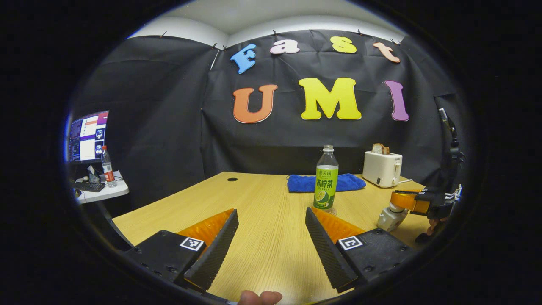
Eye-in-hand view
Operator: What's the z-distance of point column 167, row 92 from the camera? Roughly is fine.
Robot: Depth: 58 cm.
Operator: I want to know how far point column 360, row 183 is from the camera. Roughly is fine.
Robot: Maybe 46 cm.
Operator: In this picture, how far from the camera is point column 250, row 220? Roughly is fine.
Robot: The depth is 30 cm.
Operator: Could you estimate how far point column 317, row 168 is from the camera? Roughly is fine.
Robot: Close to 34 cm.
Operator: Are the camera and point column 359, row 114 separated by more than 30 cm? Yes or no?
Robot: Yes
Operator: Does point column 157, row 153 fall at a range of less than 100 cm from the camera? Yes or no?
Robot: Yes
